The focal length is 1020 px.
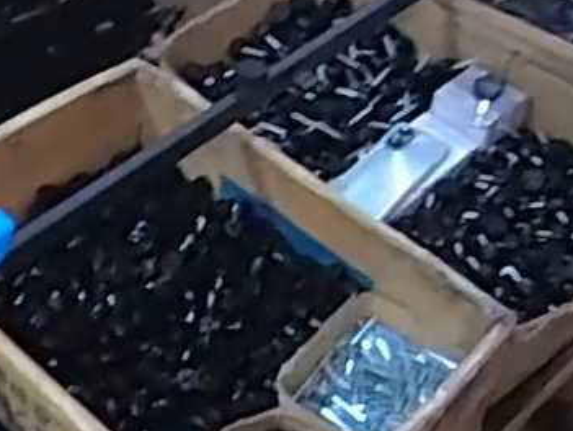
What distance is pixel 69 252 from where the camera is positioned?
1.061 m

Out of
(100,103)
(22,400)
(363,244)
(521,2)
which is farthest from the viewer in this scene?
(521,2)

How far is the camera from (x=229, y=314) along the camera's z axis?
103.5cm

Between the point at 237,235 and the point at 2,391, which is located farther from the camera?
the point at 237,235

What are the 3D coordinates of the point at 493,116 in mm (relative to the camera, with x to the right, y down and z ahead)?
(241, -115, 1175)

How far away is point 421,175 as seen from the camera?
115.4 cm

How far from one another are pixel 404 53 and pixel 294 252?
34.0 centimetres

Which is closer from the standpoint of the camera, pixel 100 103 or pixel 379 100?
pixel 100 103

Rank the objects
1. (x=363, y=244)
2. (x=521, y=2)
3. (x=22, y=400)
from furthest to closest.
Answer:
(x=521, y=2) → (x=363, y=244) → (x=22, y=400)

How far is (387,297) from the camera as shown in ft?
3.299

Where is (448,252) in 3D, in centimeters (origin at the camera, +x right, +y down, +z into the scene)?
(17.5, 4.0, 109.9)

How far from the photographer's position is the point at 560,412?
3.619ft

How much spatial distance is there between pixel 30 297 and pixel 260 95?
30.9 centimetres

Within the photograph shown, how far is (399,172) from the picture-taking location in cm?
115.6

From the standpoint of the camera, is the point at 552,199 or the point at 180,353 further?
the point at 552,199

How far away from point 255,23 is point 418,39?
0.702 ft

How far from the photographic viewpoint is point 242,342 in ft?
3.344

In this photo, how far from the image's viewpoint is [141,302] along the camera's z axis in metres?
1.032

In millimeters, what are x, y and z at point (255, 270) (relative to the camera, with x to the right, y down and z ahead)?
(-32, 57, 1057)

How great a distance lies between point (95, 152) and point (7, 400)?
0.323m

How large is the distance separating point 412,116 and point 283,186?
0.282 metres

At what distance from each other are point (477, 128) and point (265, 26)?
324mm

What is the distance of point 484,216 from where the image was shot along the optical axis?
3.702 ft
